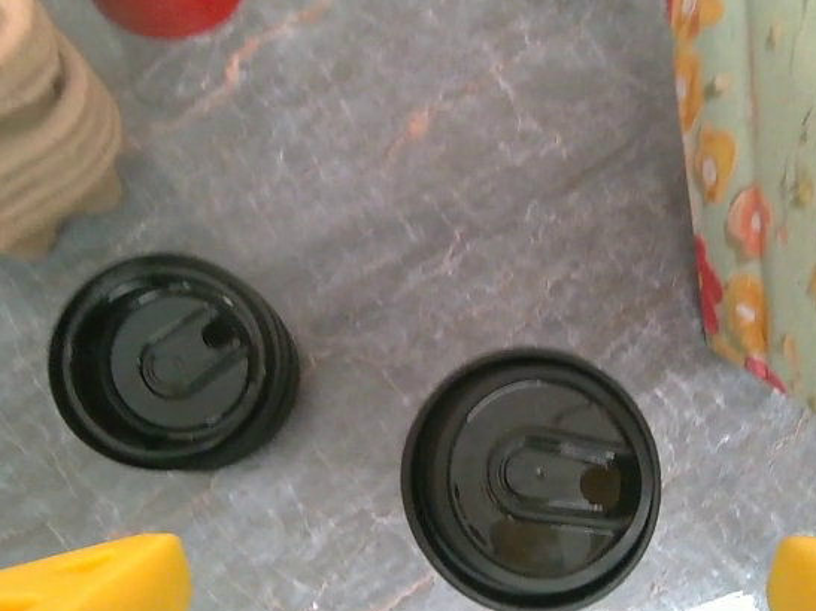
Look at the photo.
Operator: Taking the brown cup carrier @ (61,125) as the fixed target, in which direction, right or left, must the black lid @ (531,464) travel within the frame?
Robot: Left.
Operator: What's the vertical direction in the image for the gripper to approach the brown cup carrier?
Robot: Up.
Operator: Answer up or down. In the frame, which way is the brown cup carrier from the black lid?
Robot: Up.
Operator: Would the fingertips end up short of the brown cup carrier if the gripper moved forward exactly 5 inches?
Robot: Yes.
